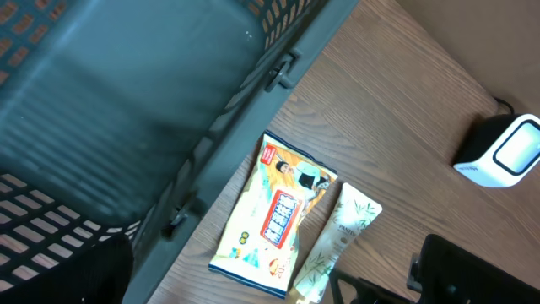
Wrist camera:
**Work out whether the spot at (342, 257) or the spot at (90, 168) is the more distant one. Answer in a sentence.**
The farther one is the spot at (342, 257).

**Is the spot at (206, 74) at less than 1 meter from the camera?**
yes

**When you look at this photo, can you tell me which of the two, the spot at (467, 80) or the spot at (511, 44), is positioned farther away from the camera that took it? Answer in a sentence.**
It's the spot at (467, 80).

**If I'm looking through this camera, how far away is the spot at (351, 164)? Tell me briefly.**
About 0.474 meters from the camera.

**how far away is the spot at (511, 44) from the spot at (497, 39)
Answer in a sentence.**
That's roughly 0.021 meters.

